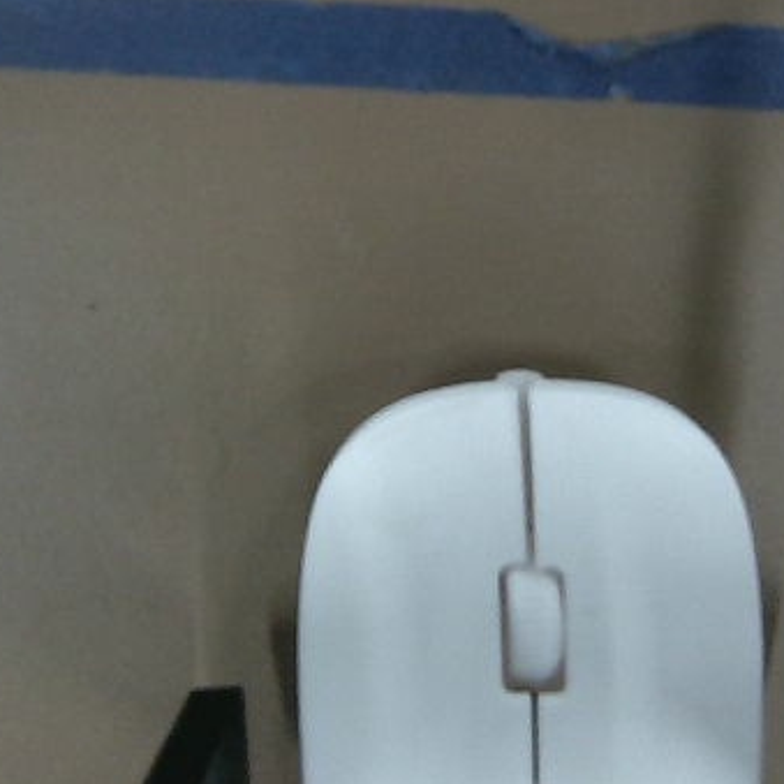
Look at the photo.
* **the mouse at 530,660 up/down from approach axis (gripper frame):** up: 0.02 m
